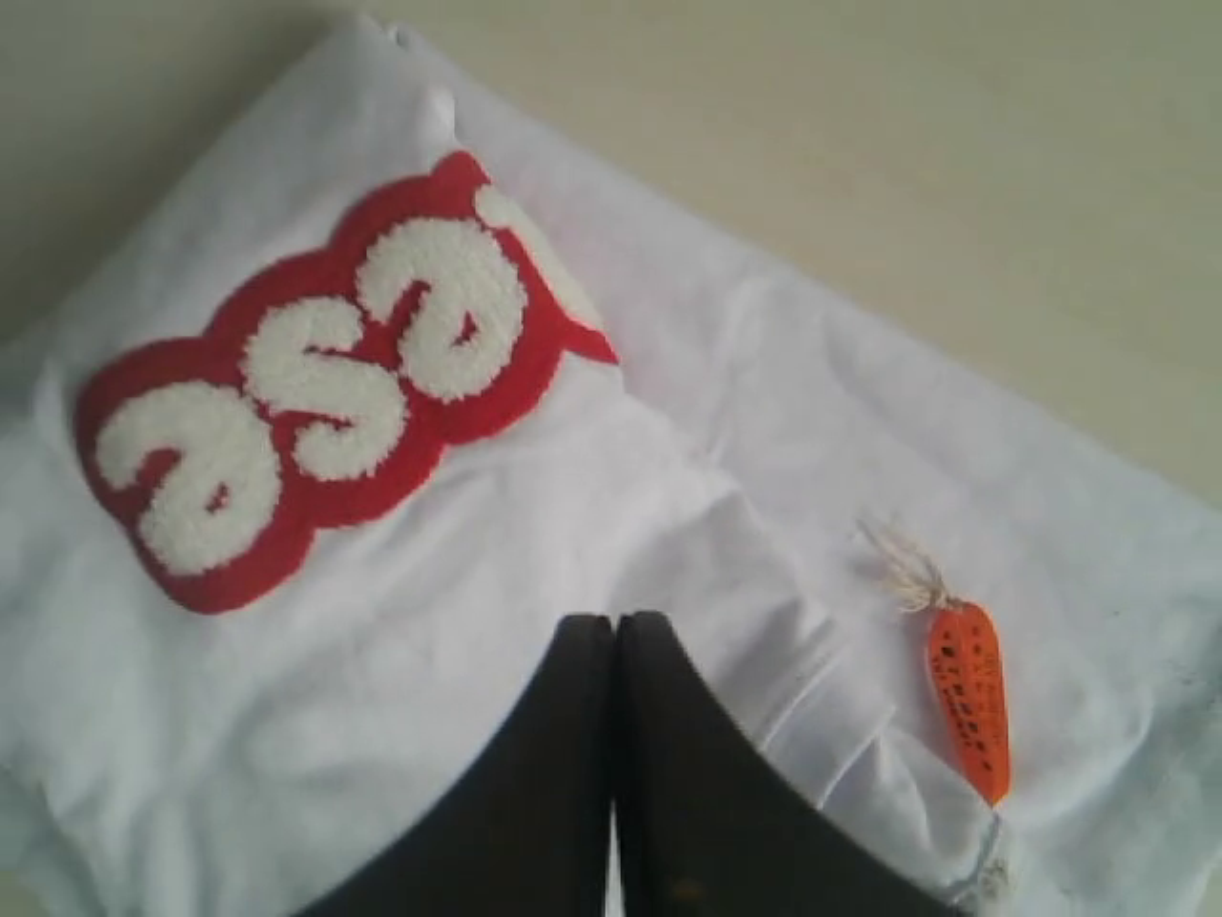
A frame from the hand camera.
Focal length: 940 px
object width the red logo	7.5 cm
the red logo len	13.6 cm
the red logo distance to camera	25.8 cm
